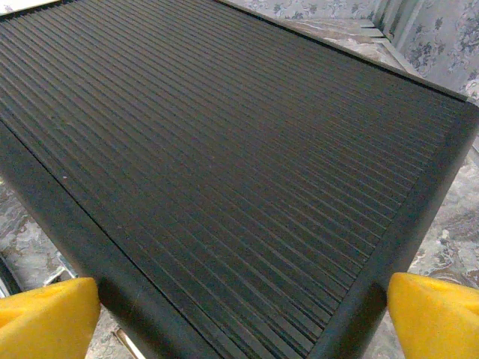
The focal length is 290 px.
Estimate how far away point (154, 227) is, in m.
0.11
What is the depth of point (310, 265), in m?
0.10
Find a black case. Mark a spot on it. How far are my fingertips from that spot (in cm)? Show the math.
Where the fingertips would meet: pixel (243, 290), depth ≈ 9.3 cm
Black case: pixel (239, 149), depth ≈ 13.5 cm
Forward = object depth - fingertip depth = 13.5 - 9.3 = 4.2 cm
Right of the fingertips ≈ -0.1 cm
Down from the fingertips ≈ -4.9 cm
Distance = sqrt(forward^2 + right^2 + down^2) = sqrt(4.2^2 + (-0.1)^2 + (-4.9)^2) = 6.5 cm
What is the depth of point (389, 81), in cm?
17.6
